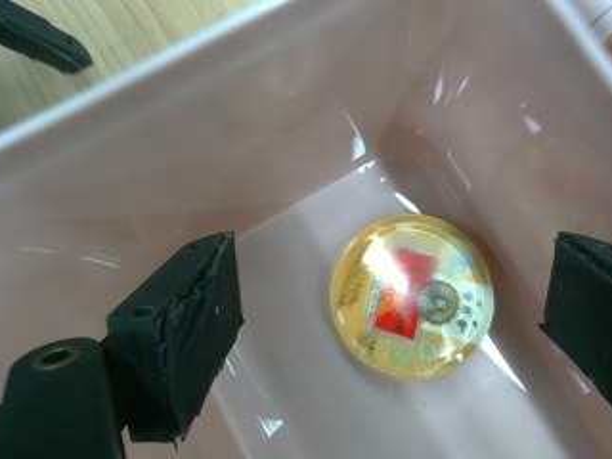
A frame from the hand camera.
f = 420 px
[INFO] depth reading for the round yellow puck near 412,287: 7.3 in
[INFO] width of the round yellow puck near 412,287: 2.8 in
